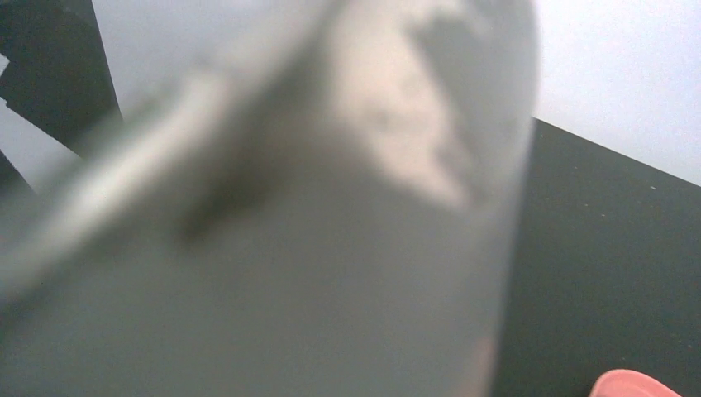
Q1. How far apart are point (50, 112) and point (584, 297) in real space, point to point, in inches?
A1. 16.3in.

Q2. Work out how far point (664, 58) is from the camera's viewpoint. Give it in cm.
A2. 41.3cm.

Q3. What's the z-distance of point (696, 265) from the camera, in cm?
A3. 35.2cm.

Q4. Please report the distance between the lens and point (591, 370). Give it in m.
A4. 0.283m.

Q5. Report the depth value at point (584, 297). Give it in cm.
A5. 32.7cm.

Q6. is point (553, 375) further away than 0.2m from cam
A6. Yes.

